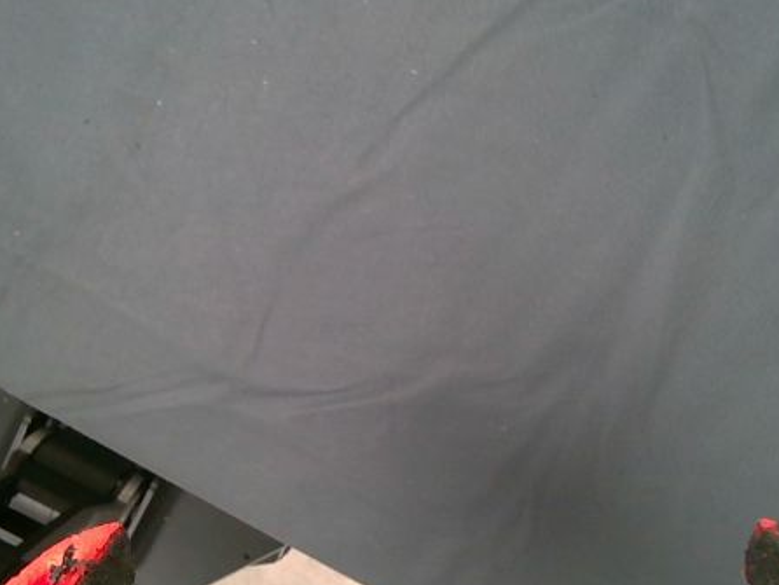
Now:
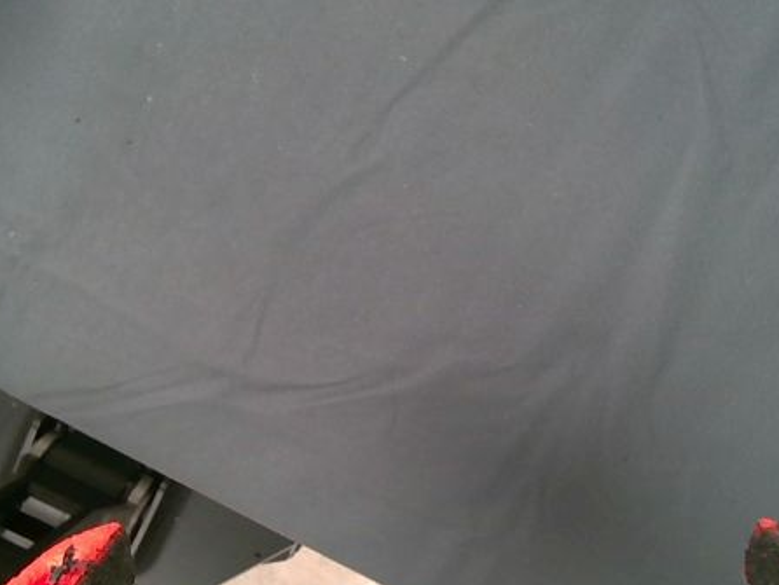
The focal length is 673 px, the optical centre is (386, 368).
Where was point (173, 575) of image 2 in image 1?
[160, 575]
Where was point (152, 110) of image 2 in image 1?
[162, 114]
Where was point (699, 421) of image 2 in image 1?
[694, 437]
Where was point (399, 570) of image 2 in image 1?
[392, 577]
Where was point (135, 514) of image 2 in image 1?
[124, 513]
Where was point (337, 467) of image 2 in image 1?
[335, 473]
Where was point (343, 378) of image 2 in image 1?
[343, 385]
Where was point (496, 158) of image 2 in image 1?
[502, 172]
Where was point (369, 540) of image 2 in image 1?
[364, 547]
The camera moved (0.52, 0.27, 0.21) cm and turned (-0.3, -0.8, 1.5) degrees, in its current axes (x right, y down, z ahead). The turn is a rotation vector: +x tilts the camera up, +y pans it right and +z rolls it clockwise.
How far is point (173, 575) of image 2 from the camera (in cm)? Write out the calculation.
In image 1: (160, 575)
Lens distortion: small
With the camera's turn undone = (160, 575) rotated by (0.3, 0.8, -1.5) degrees = (176, 576)
Shift in x = 176 − 173 = 3 px, too small to triangulate
Estimated depth ≈ 97.1 cm
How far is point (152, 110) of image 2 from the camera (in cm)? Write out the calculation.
In image 1: (162, 114)
Lens distortion: small
With the camera's turn undone = (162, 114) rotated by (0.3, 0.8, -1.5) degrees = (165, 117)
Shift in x = 165 − 152 = 13 px
Pixels from centre = 165 − 386 = -221 px
Depth = (focal length × move right − pixels from centre × move ahead) ÷ shift = (673 × 0.52 − (-221) × 0.21) ÷ 13 = (349.96 − (-46.41)) ÷ 13 = 396.37 ÷ 13 = 30.5 cm
